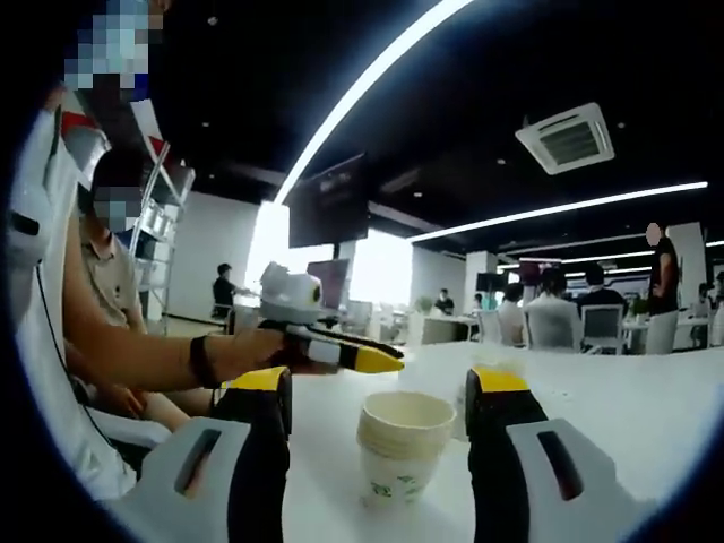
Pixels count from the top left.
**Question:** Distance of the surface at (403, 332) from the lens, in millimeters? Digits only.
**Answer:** 4909

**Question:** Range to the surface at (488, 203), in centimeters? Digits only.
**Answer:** 407.5

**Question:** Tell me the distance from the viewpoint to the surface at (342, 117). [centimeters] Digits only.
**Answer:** 210.9

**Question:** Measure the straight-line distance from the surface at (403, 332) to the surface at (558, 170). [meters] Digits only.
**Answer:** 4.141

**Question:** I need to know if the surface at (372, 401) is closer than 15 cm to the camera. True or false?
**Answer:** False

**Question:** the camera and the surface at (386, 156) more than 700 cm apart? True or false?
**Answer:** False

